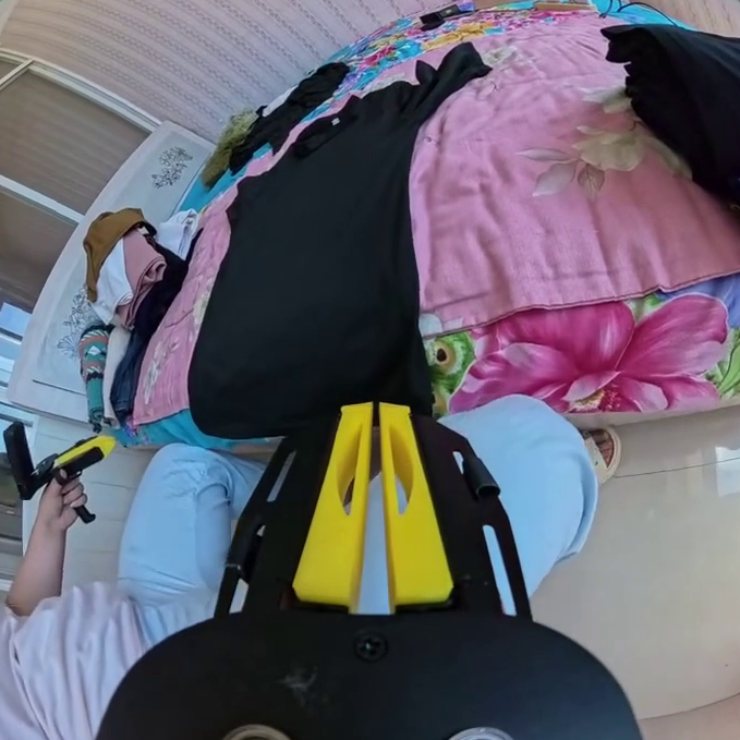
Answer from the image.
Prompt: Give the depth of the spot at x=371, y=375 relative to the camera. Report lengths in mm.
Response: 285 mm.

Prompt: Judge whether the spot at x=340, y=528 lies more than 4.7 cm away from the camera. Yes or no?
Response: Yes.

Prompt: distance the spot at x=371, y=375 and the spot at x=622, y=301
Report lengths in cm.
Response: 21.7 cm.

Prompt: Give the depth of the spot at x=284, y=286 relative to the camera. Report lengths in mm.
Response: 367 mm.

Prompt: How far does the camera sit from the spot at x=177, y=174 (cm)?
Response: 128.1 cm.

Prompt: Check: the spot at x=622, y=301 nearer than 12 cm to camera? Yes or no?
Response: No.

